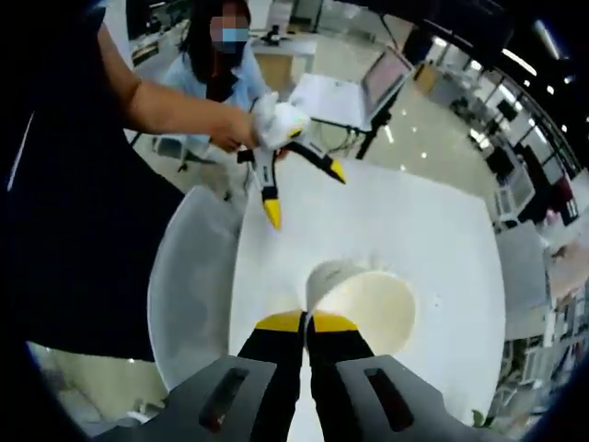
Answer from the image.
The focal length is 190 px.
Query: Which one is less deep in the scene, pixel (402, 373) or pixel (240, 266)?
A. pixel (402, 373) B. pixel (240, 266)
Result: A. pixel (402, 373)
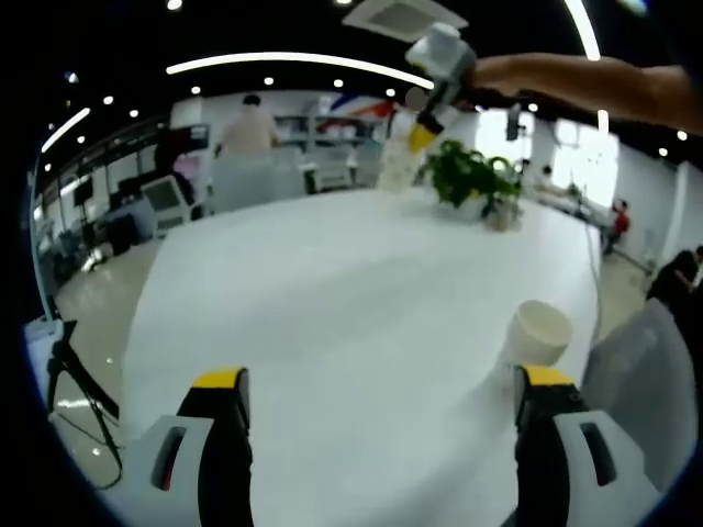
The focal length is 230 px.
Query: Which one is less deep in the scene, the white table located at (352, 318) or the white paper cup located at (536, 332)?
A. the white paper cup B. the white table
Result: A. the white paper cup
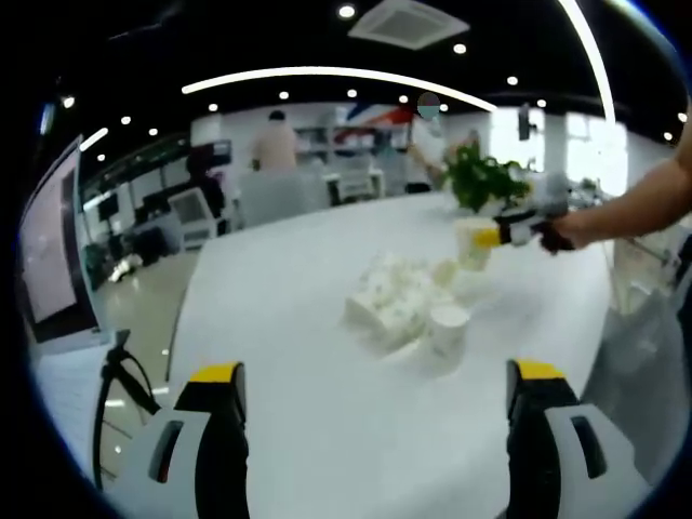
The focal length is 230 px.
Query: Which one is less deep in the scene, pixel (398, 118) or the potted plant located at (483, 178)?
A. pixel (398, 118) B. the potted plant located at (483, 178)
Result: B. the potted plant located at (483, 178)
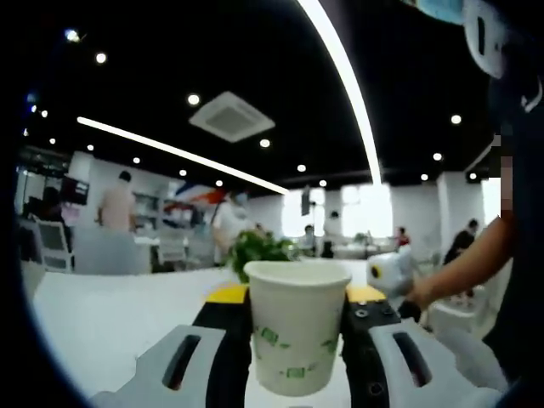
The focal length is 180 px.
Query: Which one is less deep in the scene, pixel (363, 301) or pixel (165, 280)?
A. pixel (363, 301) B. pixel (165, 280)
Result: A. pixel (363, 301)
